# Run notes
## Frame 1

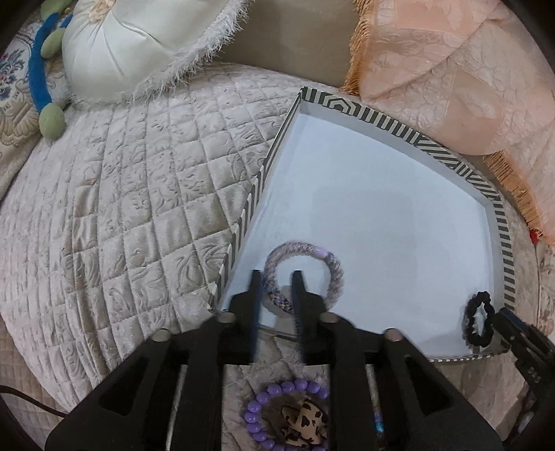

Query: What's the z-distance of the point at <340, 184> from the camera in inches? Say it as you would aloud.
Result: seven inches
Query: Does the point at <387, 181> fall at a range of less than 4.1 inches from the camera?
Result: no
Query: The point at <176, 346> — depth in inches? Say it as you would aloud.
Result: three inches
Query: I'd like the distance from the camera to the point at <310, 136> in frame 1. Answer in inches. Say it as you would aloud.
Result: eight inches
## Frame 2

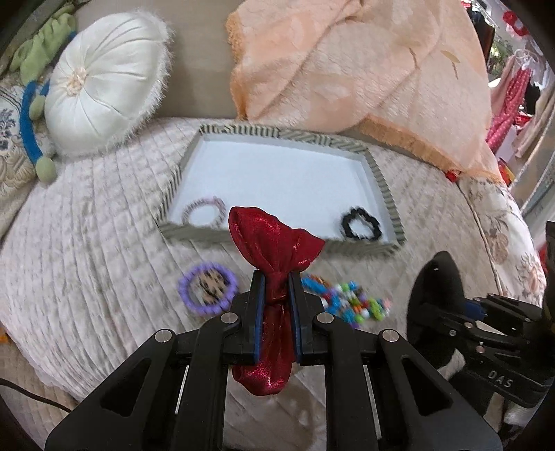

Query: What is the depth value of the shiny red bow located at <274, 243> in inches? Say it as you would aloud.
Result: five inches
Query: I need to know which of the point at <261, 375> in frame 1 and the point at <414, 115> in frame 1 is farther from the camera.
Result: the point at <414, 115> in frame 1
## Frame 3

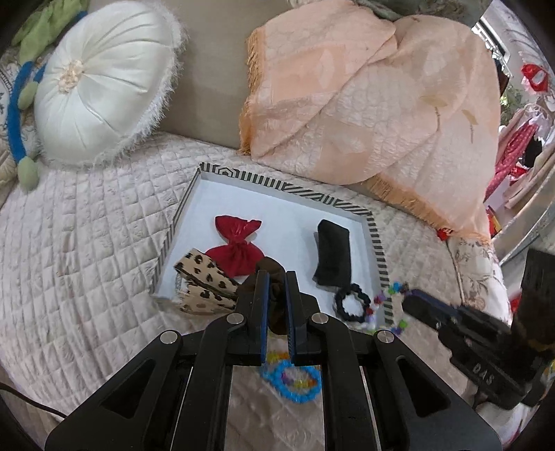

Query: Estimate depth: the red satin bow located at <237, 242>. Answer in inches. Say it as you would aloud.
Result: eleven inches
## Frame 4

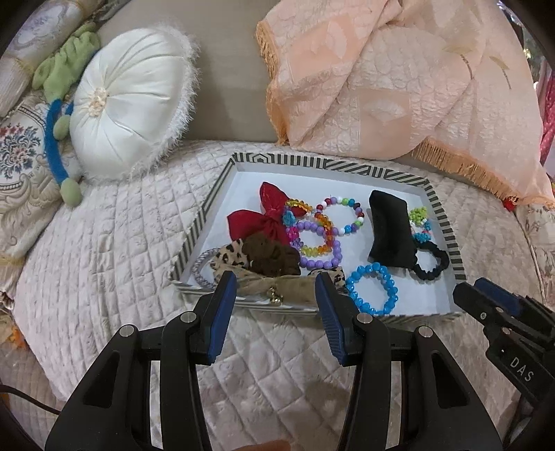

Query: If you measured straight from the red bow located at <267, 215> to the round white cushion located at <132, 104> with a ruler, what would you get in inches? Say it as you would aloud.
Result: thirteen inches
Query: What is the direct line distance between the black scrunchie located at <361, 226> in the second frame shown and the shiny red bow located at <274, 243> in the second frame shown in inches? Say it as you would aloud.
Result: nine inches
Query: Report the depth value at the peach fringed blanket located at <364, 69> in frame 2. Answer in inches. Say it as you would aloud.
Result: thirteen inches
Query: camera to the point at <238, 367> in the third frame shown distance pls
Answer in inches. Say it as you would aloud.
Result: eight inches
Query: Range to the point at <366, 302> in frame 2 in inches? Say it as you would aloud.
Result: nine inches
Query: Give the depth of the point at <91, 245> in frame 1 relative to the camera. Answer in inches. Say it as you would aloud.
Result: six inches
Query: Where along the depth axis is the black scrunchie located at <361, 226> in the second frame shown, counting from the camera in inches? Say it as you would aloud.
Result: twelve inches
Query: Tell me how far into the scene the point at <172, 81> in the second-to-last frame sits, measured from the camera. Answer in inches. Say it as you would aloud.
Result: eleven inches
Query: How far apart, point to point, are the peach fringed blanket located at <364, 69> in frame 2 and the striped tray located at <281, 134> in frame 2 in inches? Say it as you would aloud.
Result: ten inches
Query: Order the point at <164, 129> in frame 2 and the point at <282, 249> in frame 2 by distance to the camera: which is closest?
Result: the point at <282, 249> in frame 2
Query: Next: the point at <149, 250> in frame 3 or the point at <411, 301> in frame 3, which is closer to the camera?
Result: the point at <411, 301> in frame 3
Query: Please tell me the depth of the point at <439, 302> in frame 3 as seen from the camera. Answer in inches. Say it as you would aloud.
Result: five inches
